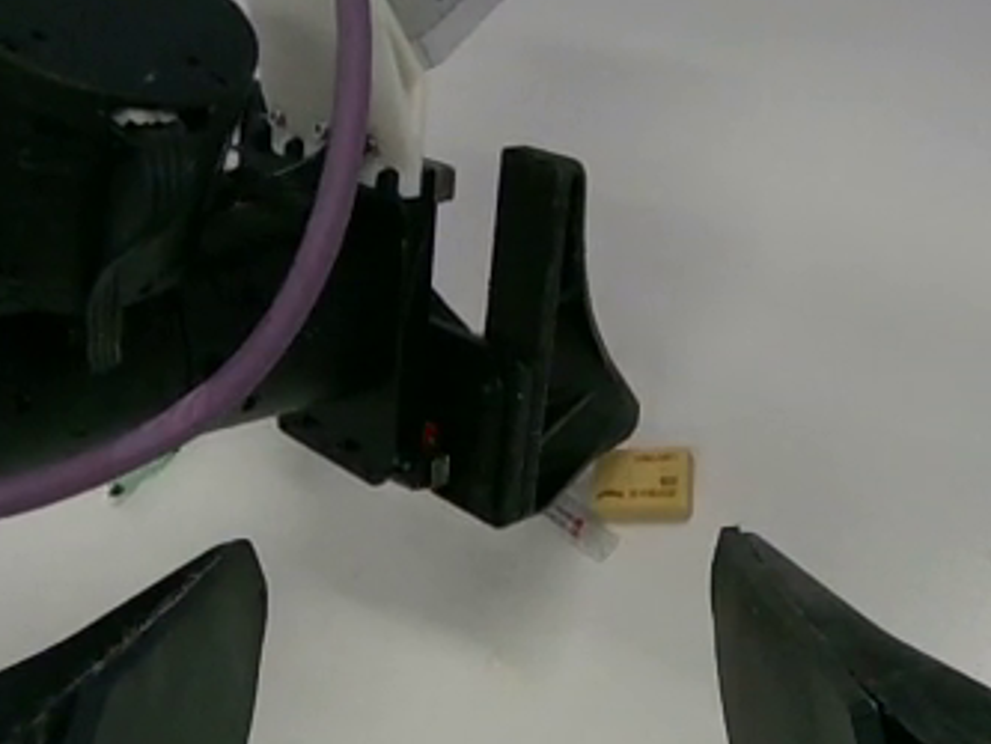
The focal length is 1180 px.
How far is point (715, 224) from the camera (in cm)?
44.4
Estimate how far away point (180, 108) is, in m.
0.203
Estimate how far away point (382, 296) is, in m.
0.297
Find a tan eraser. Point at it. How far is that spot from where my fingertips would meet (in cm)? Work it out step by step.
Where the fingertips would meet: at (485, 565), depth ≈ 14.9 cm
Tan eraser: at (644, 486), depth ≈ 39.0 cm
Forward = object depth - fingertip depth = 39.0 - 14.9 = 24.1 cm
Right of the fingertips ≈ 4.4 cm
Down from the fingertips ≈ 0.5 cm
Total distance = sqrt(forward^2 + right^2 + down^2) = sqrt(24.1^2 + 4.4^2 + 0.5^2) = 24.5 cm
